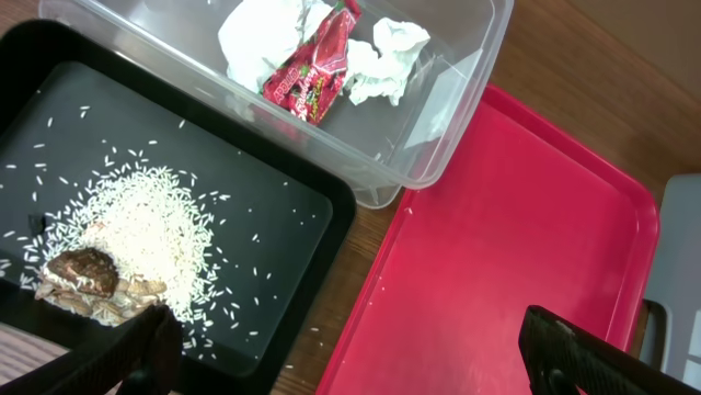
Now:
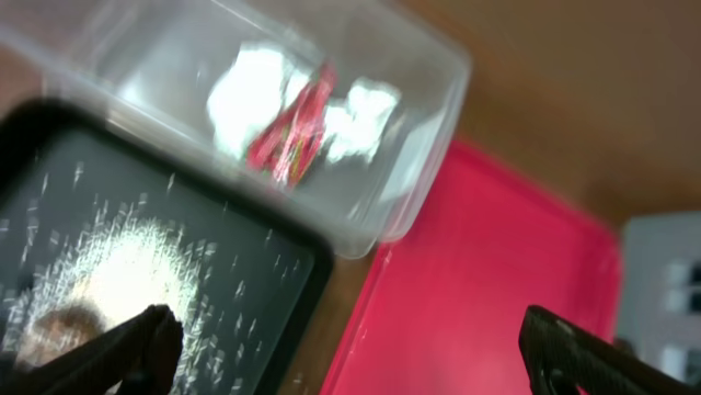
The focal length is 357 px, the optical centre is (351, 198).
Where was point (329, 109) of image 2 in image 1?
[352, 43]
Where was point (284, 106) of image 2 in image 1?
[303, 39]
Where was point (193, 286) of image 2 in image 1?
[208, 231]
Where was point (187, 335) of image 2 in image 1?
[203, 280]
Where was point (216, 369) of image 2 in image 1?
[233, 314]
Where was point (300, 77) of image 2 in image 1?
[322, 6]
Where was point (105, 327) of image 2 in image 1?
[120, 269]
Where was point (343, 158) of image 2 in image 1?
[367, 99]
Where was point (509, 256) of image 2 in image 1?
[539, 212]
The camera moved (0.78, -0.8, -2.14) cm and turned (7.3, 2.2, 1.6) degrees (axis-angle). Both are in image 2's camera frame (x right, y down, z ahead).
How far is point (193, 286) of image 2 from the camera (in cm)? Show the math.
Same point in image 1: (208, 231)
Lens distortion: small
Without the rotation = (208, 231) rotated by (-7.3, -2.2, -1.6) degrees = (190, 283)
Parallax in x = 190 − 193 = -3 px, too small to triangulate
Estimated depth ≈ 29.8 cm
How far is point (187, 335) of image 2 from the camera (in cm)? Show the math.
Same point in image 1: (203, 280)
Lens distortion: small
Without the rotation = (203, 280) rotated by (-7.3, -2.2, -1.6) degrees = (183, 336)
Parallax in x = 183 − 187 = -4 px, too small to triangulate
Estimated depth ≈ 28.9 cm
